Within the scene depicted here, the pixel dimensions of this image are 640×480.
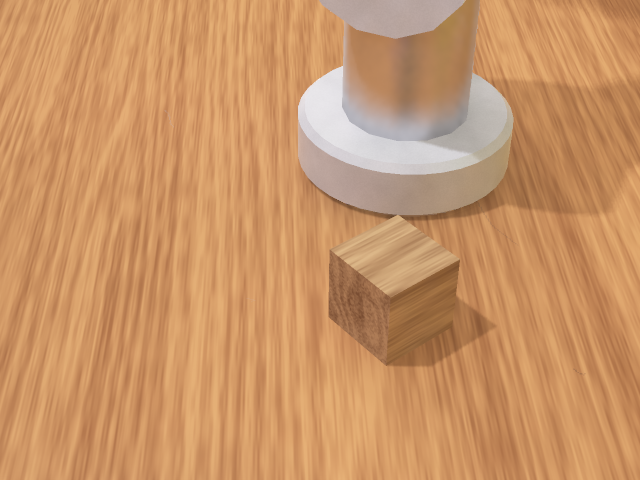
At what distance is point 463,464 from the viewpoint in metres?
0.46

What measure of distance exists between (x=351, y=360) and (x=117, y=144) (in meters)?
0.23

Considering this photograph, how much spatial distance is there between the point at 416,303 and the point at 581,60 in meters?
0.31

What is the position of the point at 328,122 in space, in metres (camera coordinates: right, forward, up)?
(0.005, 0.602, 0.066)

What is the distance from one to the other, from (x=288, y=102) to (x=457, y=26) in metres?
0.16

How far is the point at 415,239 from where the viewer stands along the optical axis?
509 mm

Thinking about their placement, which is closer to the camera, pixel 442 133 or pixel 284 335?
pixel 284 335

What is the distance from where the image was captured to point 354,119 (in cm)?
59.8

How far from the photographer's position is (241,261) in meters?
0.56

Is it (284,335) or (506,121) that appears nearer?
(284,335)

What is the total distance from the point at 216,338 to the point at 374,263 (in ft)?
0.28

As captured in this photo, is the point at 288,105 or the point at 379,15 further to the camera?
the point at 288,105

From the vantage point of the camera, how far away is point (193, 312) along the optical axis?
0.53 m

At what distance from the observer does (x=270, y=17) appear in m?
0.77

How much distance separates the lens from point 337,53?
0.73 m

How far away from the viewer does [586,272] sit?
1.827ft

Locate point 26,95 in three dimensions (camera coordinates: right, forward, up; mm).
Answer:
(-187, 688, 92)
